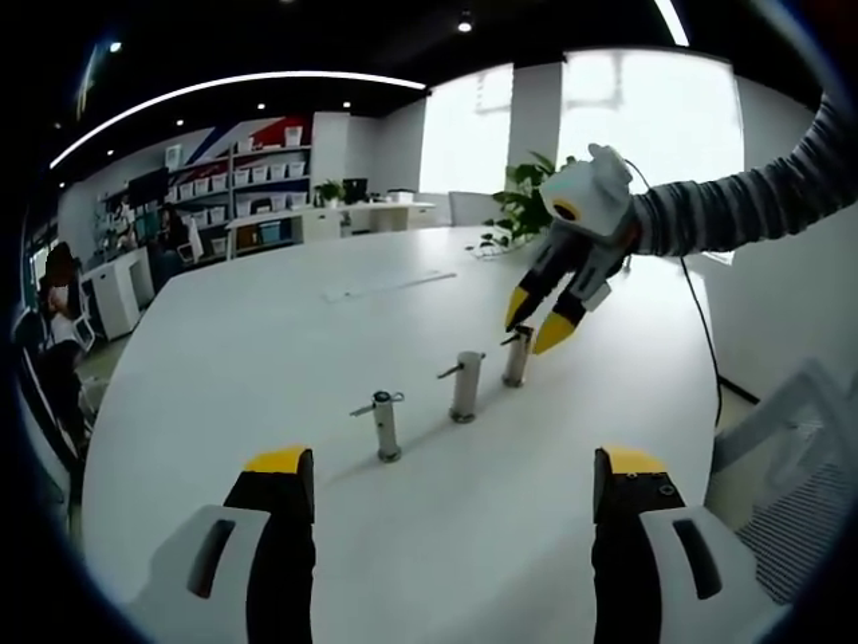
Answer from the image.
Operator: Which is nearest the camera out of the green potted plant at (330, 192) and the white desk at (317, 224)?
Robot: The white desk.
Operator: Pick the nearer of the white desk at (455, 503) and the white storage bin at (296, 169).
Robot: The white desk.
